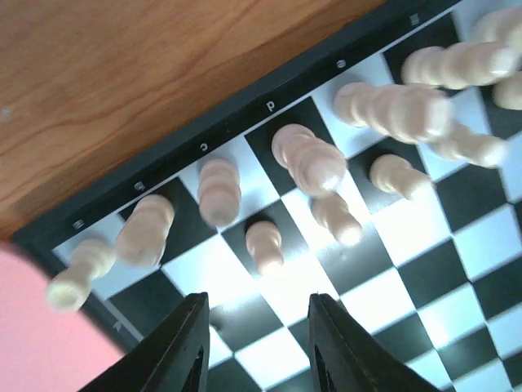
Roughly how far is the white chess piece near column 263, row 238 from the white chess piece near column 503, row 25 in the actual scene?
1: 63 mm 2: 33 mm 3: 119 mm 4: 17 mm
3: 119 mm
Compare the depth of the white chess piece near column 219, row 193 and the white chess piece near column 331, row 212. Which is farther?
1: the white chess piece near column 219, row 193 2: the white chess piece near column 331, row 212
2: the white chess piece near column 331, row 212
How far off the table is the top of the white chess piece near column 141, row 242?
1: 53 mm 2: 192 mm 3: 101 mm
1: 53 mm
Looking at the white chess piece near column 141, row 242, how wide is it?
15 mm.
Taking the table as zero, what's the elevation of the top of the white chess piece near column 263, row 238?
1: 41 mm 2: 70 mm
1: 41 mm
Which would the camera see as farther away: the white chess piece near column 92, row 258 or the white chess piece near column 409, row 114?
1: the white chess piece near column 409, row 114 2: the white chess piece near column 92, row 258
2: the white chess piece near column 92, row 258
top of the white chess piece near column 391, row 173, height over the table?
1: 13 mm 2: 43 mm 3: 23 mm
2: 43 mm
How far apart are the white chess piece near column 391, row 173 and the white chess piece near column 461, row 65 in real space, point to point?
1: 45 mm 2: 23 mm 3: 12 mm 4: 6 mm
1: 45 mm
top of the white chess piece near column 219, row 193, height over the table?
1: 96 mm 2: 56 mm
2: 56 mm
